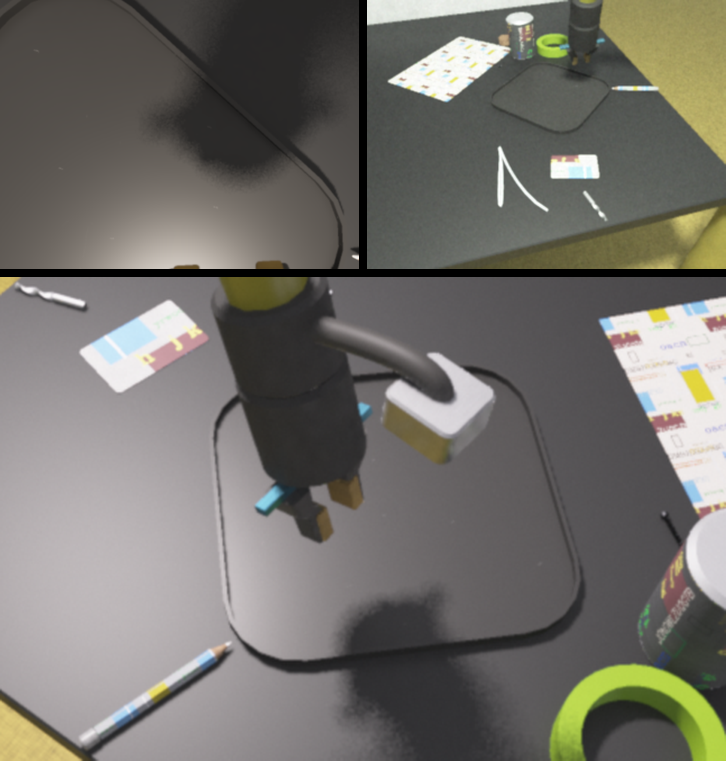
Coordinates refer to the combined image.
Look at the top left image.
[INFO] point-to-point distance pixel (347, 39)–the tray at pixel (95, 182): 17.1 centimeters
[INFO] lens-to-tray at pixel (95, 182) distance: 21.2 centimeters
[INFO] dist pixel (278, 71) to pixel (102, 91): 10.3 centimeters
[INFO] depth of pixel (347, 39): 20.4 centimeters
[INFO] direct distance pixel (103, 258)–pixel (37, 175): 6.0 centimeters
